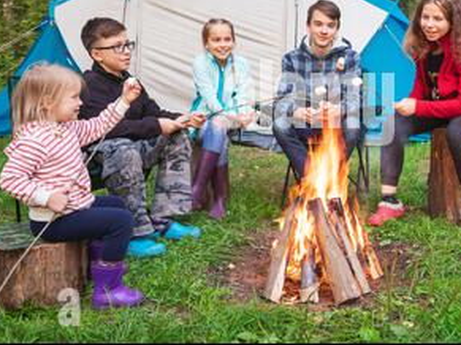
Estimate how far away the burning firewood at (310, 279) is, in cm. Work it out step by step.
Edges: (309, 248), (308, 302)
Real span: about 24.2 cm
Span in the image = sqrt((309 - 308)^2 + (302 - 248)^2) = 54 px
Focal length: about 650 px
Distance = focal length * real span / span in the image = 650 * 24.2 / 54 = 291.3 cm
